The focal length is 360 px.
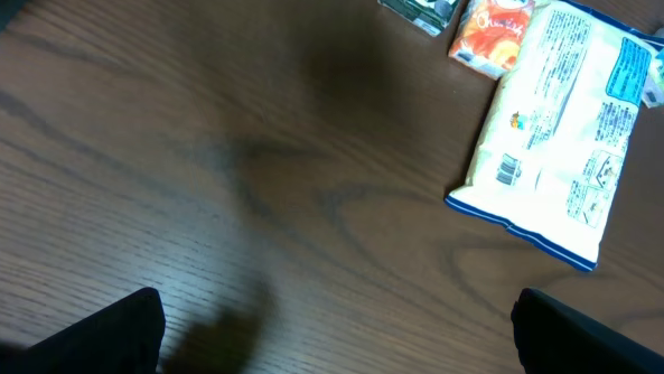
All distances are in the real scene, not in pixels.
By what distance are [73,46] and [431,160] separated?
0.927 feet

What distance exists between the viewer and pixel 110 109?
0.831ft

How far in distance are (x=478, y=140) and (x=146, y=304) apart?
28.3 cm

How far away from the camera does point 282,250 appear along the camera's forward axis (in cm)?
27.8

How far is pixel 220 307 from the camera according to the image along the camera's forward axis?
0.868 feet

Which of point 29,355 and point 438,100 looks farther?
point 438,100

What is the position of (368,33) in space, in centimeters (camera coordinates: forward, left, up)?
(30.4, -3.1, 13.0)

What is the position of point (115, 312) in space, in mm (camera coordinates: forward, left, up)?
(80, 48, -28)

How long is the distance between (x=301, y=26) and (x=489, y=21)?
156mm

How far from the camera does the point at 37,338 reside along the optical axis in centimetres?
23.7

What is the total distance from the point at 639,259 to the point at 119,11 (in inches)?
20.41

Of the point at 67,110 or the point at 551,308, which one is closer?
the point at 551,308

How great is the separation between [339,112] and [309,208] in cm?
8.1

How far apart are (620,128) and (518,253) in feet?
0.440

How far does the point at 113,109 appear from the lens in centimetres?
25.4

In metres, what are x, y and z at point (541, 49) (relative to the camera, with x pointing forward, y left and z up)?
(0.303, -0.178, 0.116)

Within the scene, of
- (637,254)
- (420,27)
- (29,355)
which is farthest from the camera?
(637,254)

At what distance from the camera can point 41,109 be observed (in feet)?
0.798

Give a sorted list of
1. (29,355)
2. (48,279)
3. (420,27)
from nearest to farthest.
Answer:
1. (29,355)
2. (48,279)
3. (420,27)

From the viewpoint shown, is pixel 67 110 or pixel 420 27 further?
pixel 420 27

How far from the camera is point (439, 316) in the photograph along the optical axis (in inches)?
12.11

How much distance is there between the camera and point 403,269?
0.301 metres

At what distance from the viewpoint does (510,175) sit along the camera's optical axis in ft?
0.962
